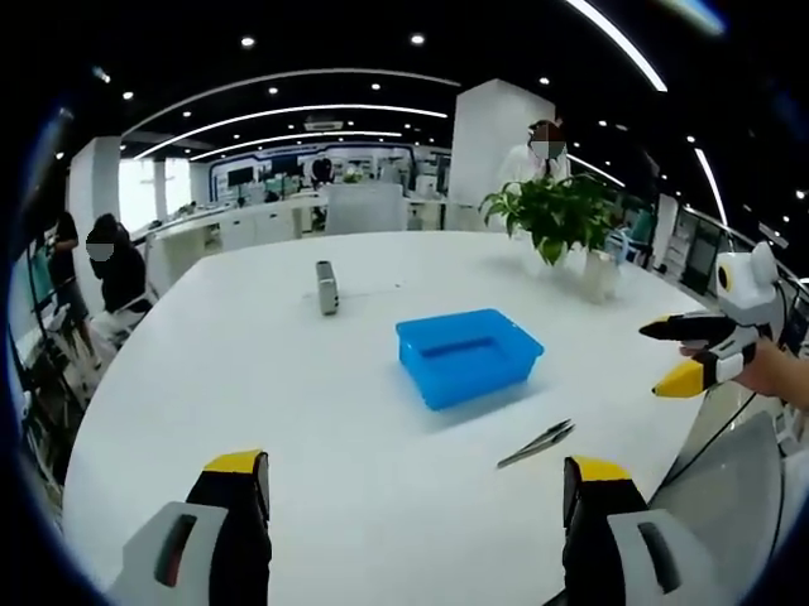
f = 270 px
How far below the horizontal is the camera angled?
27°.
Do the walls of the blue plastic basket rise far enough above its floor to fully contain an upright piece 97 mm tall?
No.
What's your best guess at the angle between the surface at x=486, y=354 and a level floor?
1°.
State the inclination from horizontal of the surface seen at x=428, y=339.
80°.
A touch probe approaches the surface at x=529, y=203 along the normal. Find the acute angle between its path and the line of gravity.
78°.
